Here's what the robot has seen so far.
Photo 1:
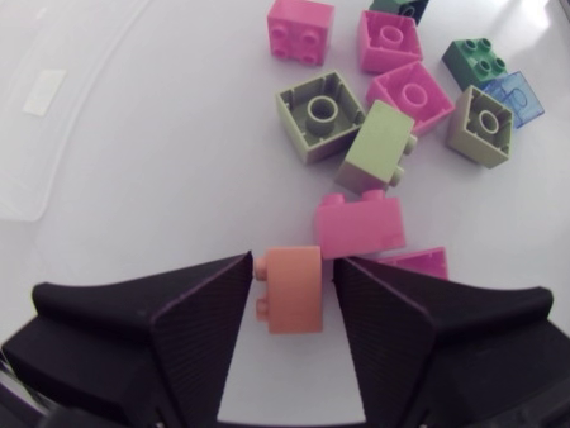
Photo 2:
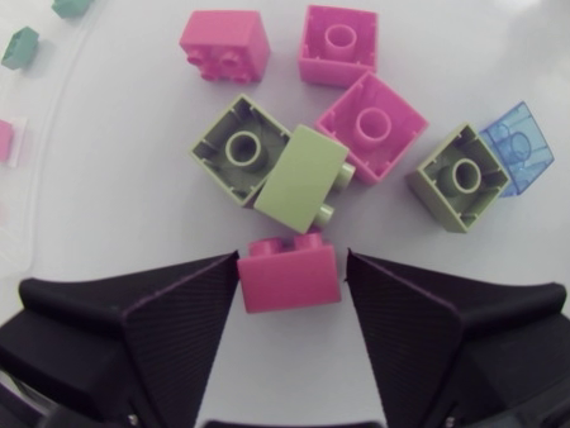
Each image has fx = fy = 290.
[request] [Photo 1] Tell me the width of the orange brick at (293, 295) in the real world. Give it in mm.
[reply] ~19 mm
